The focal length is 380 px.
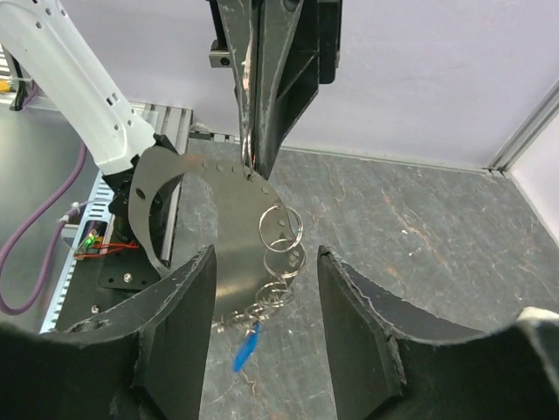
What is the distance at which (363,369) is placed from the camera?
7.6cm

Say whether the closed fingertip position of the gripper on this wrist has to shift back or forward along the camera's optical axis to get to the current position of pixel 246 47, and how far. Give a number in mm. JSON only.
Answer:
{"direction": "forward", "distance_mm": 25}

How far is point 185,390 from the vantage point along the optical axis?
9.3cm

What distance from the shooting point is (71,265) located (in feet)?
1.553

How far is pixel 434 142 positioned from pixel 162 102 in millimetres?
591

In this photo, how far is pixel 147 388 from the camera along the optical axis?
64 millimetres

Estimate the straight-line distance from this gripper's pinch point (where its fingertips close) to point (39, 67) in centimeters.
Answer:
33.4

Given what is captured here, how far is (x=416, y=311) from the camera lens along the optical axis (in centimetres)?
8.5

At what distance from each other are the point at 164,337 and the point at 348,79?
721 mm

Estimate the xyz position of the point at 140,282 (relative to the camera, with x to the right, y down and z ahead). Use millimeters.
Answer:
(-176, 91, 471)

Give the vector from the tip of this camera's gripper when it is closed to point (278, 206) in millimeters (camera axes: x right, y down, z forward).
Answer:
(4, -19, 31)

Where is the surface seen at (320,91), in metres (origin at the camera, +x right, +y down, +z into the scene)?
(0.081, -0.231, 0.738)

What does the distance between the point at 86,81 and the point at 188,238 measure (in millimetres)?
253

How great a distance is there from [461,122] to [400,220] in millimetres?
305

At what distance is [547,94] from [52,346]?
963mm

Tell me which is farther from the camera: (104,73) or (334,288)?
(104,73)

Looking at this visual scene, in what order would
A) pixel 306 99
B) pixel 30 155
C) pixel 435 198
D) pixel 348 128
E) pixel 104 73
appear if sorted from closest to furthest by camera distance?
pixel 306 99 < pixel 104 73 < pixel 30 155 < pixel 435 198 < pixel 348 128

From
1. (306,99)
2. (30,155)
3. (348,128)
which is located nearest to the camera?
(306,99)

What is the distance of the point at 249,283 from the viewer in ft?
0.607

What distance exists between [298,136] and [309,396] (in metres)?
0.531

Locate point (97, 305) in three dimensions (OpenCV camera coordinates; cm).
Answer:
(-21.7, 11.4, 44.2)

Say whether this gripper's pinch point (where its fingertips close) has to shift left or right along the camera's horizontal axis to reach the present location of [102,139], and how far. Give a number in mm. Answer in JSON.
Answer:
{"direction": "left", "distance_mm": 182}

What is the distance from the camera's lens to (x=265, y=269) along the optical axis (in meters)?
0.183

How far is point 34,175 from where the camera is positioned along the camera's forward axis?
1.821ft

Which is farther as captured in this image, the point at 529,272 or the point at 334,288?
the point at 529,272

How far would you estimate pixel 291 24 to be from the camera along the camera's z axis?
0.555ft

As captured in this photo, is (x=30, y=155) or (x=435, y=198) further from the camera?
(x=435, y=198)
